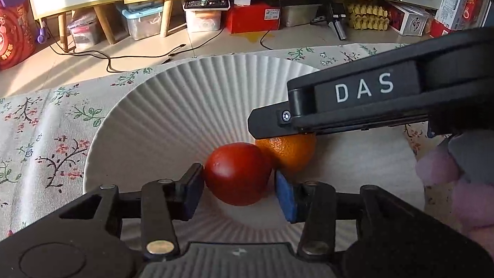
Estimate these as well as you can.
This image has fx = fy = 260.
**Teleop here, how wide is the red tomato so I can set the jaws (centimeters)?**
roughly 3.6 centimeters

**Which lies at a shorter distance from the camera: the white ribbed plate or the red tomato?**
The red tomato is the nearer one.

